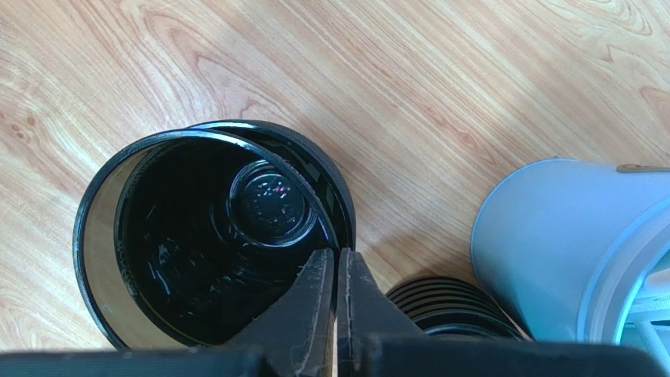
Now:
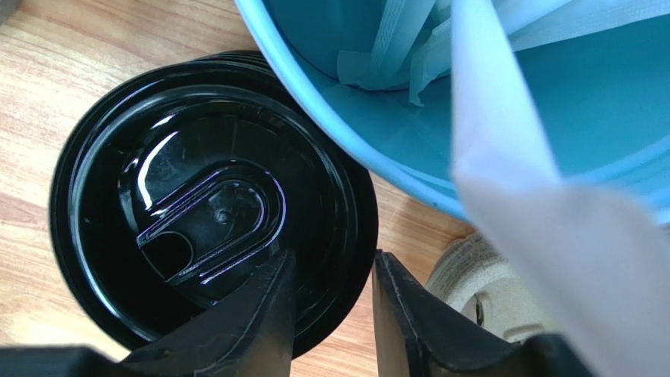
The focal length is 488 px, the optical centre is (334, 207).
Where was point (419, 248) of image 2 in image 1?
out of view
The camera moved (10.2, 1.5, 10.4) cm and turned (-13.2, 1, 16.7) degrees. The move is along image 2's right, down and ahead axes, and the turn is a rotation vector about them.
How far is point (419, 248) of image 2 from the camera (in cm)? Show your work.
Match in image 1: out of view, so can't triangulate
Estimated depth ~ 24.5 cm
